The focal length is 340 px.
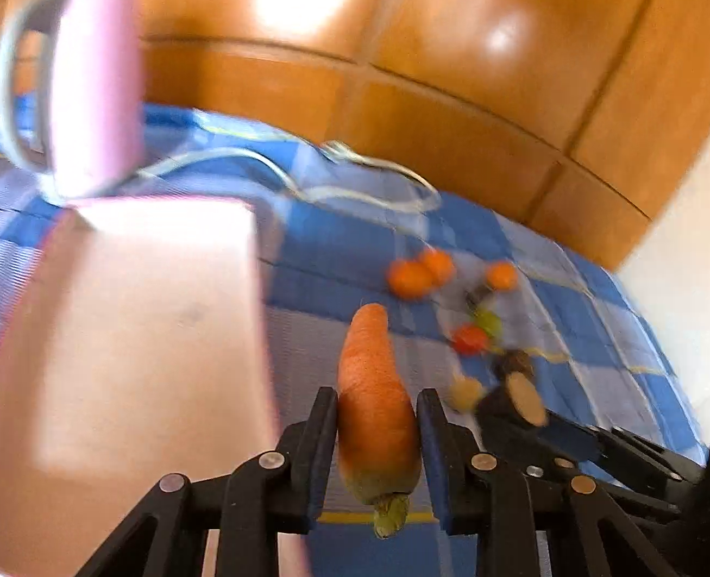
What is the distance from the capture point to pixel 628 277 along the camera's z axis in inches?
25.75

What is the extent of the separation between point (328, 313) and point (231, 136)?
1.113 ft

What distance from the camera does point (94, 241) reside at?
0.237m

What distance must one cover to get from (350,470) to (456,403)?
0.530 feet

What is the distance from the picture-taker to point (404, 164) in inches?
20.18

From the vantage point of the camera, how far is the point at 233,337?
0.723 feet

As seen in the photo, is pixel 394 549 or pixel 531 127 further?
pixel 531 127

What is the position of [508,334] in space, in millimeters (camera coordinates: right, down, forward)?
(165, 48, 332)

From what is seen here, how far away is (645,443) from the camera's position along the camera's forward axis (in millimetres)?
126

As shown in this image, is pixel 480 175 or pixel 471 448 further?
pixel 480 175

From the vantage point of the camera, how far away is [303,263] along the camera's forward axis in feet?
1.009

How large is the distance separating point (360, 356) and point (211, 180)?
0.971ft

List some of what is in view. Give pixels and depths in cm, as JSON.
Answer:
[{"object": "pink board", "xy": [123, 365], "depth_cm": 17.7}, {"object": "orange carrot", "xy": [373, 392], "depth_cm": 11.4}]

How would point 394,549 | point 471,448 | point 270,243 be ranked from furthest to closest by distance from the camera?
point 270,243 > point 394,549 > point 471,448

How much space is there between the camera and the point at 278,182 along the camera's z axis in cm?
40.1

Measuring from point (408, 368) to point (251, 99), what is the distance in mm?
433

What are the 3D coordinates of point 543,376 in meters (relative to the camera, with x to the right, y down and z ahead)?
(0.194, 0.090, 0.297)

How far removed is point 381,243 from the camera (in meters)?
0.362
